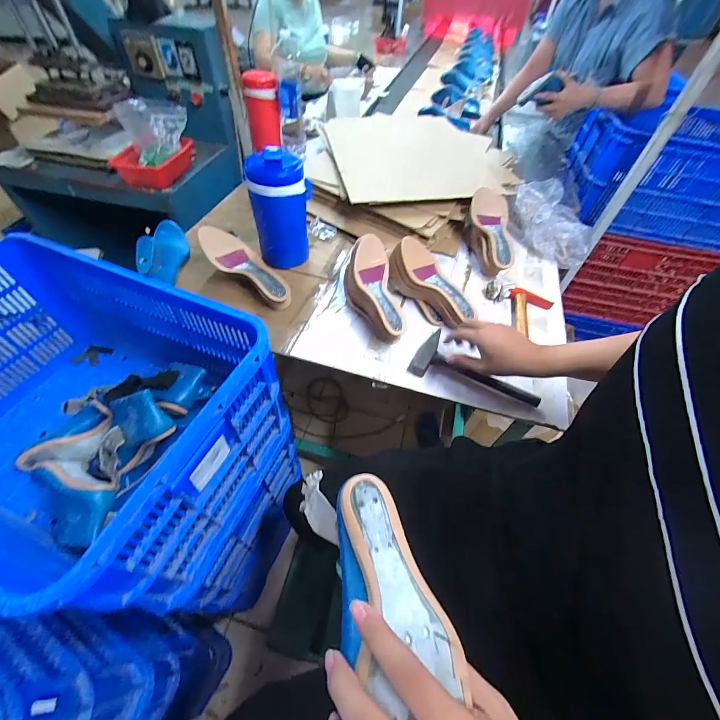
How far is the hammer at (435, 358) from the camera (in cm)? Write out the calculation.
Edge pixels: (431, 334), (536, 407)
Actual size across the line of sight ≈ 25.5 cm
Apparent size = √((536 − 431)² + (407 − 334)²) = 128 px
Focal length ≈ 330 px
Depth = focal length × actual size ÷ apparent size = 330 × 25.5 ÷ 128 = 65.7 cm
